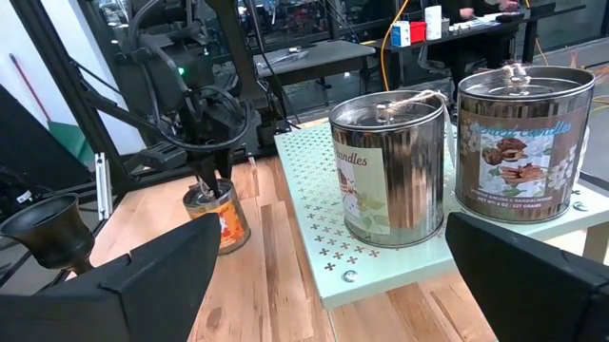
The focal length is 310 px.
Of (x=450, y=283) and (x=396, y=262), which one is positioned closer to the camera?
(x=396, y=262)

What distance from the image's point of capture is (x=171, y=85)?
331mm

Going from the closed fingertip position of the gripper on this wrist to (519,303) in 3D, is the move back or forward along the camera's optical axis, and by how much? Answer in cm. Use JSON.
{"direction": "back", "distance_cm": 3.4}

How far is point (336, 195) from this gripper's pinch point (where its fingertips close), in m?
0.18

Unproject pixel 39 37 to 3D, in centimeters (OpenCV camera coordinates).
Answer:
(-49.3, -24.8, 55.6)

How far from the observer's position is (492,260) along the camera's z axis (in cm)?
8.4

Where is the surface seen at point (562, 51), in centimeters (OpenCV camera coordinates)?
(311.4, -150.6, 376.7)

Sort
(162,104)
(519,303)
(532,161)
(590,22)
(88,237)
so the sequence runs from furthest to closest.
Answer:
(590,22) → (162,104) → (532,161) → (88,237) → (519,303)

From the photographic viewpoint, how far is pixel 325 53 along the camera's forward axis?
1.21 metres

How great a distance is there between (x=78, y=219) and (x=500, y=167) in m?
0.25

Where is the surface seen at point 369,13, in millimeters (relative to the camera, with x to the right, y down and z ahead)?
(647, -1745, 3345)

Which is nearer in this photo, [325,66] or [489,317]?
[489,317]

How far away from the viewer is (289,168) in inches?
14.13

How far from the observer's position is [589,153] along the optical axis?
206.0 cm

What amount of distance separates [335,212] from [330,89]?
330.3 centimetres

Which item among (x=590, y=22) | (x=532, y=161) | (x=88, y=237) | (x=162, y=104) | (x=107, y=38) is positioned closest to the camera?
(x=88, y=237)

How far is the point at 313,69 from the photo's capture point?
108.1 cm

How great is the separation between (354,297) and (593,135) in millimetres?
2940

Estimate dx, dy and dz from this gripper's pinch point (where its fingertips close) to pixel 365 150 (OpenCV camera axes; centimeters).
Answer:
(2.2, -3.2, 7.0)

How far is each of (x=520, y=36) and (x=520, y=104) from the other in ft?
14.08

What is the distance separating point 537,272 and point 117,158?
0.82m

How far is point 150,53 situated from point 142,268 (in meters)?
0.33

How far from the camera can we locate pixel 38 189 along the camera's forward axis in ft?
2.50

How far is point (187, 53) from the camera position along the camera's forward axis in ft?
1.17

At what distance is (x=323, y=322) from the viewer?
0.33 metres

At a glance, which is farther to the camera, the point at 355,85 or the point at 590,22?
the point at 590,22

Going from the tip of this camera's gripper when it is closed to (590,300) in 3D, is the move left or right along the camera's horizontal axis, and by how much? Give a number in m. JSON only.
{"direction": "right", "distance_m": 0.043}
